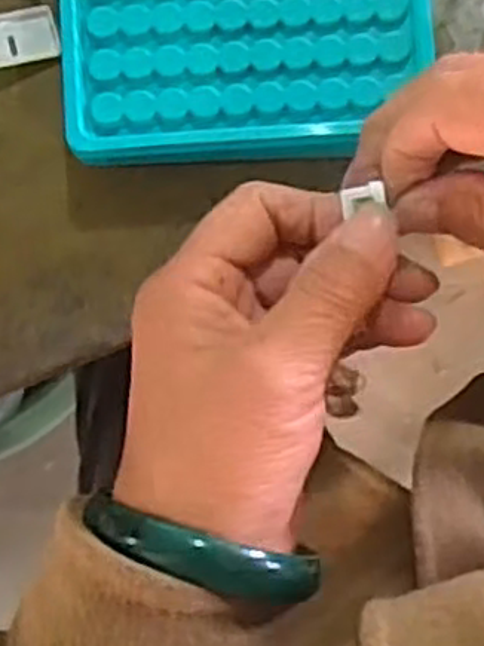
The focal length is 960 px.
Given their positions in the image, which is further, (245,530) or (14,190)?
(14,190)

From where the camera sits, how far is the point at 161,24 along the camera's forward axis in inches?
13.34

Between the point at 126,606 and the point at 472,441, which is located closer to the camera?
the point at 126,606

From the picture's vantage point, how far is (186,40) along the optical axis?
13.30 inches

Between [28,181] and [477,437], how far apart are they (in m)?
0.228

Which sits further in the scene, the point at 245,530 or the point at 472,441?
the point at 472,441

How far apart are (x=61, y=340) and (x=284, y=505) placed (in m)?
0.138

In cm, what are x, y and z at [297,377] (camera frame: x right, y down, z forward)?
(1.5, 1.4, 25.5)

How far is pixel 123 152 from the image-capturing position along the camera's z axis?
34.0 cm

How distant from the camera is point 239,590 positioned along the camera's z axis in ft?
0.859

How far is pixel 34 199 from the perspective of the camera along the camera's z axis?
364 mm

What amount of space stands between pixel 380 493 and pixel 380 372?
1.940ft

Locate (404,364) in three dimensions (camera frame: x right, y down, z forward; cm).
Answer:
(17.9, 4.6, 104.4)

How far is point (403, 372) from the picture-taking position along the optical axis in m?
1.044

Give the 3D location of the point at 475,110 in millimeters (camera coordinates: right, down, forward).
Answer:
(62, -56, 246)

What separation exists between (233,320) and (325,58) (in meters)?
0.114

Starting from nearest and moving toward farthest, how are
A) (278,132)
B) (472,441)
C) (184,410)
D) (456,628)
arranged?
(456,628) < (184,410) < (278,132) < (472,441)

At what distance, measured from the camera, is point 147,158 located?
0.344 m

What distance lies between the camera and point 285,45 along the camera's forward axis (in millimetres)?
336

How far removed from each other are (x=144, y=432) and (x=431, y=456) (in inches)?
8.33

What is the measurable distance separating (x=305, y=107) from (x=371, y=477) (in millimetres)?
214

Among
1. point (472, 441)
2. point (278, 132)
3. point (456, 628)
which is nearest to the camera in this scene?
point (456, 628)

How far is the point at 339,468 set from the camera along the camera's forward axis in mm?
491
